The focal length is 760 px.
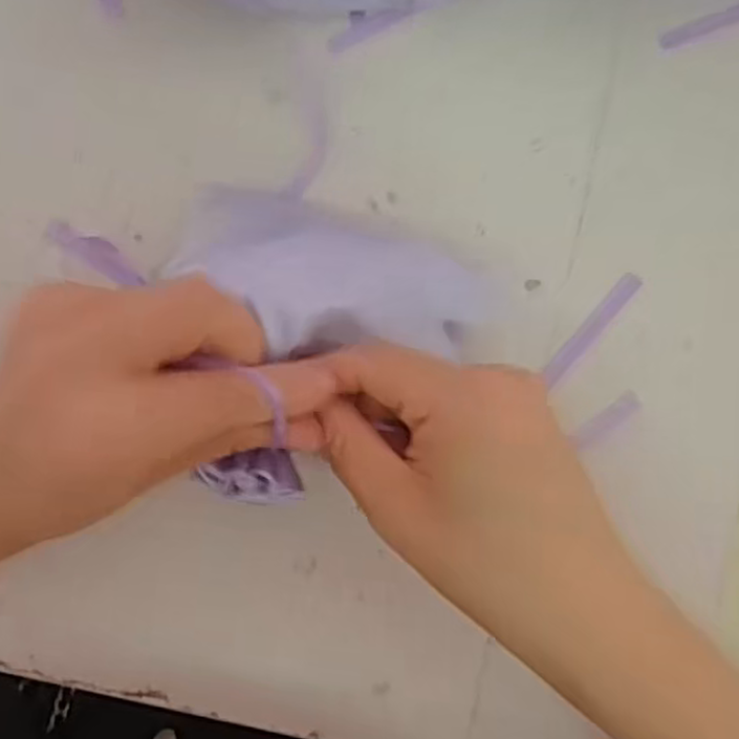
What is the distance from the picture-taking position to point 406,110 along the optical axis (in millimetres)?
324

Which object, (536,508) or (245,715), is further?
(245,715)

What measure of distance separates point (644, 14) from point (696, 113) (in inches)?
1.80

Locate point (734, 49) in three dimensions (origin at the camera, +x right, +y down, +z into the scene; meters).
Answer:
(0.143, -0.129, 0.337)

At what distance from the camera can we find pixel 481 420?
23.3 cm

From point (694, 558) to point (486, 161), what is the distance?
0.178m

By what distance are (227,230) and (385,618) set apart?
172 millimetres

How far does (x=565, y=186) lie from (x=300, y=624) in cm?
20.9

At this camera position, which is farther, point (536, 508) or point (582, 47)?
point (582, 47)

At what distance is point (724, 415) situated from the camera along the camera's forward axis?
1.091ft

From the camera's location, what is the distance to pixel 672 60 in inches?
13.25

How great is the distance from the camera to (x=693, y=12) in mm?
334

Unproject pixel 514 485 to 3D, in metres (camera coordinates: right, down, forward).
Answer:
(0.040, 0.034, 0.234)

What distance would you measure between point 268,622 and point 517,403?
0.142 metres

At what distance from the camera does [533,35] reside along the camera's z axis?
1.088ft

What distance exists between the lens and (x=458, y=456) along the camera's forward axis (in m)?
0.231

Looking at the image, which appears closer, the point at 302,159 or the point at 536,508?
the point at 536,508

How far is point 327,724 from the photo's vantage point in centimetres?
31.0

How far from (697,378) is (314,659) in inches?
7.47

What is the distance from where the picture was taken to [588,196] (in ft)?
1.085

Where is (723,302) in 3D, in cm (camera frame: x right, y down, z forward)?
(13.6, -2.7, 33.2)
